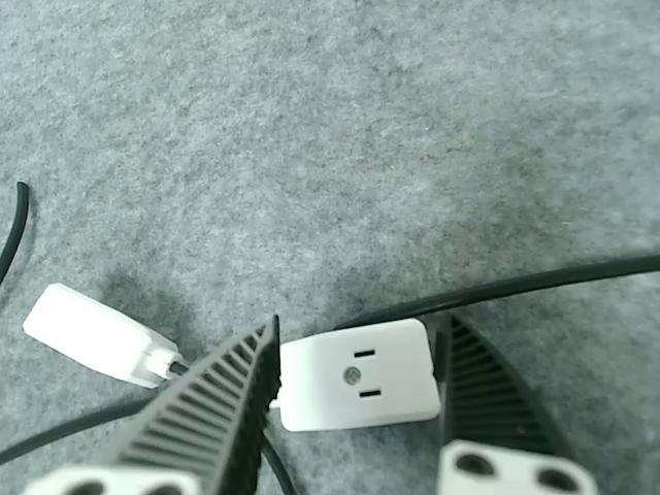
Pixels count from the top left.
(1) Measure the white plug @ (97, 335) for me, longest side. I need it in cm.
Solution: Judging from the image, the white plug @ (97, 335) is about 5.6 cm long.
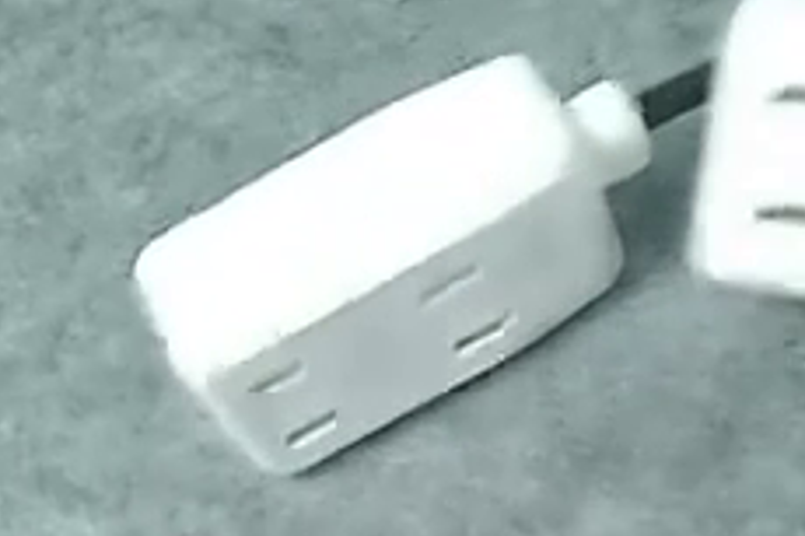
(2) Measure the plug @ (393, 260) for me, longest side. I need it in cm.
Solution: Judging from the image, the plug @ (393, 260) is about 5.6 cm long.
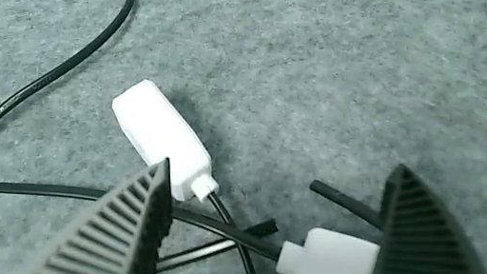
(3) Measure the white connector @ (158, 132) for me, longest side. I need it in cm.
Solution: Judging from the image, the white connector @ (158, 132) is about 5.9 cm long.
